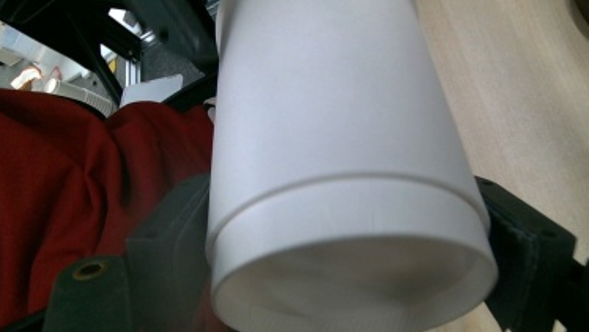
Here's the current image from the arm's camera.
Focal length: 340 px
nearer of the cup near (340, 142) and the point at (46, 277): The cup near (340, 142)
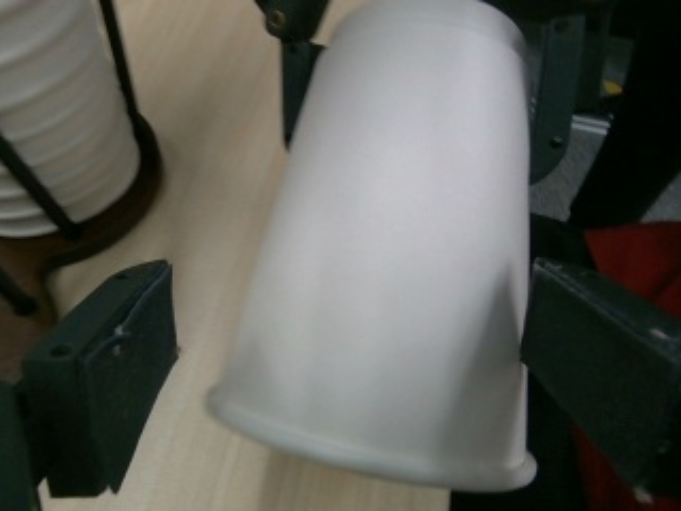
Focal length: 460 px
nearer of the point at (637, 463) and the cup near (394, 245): The point at (637, 463)
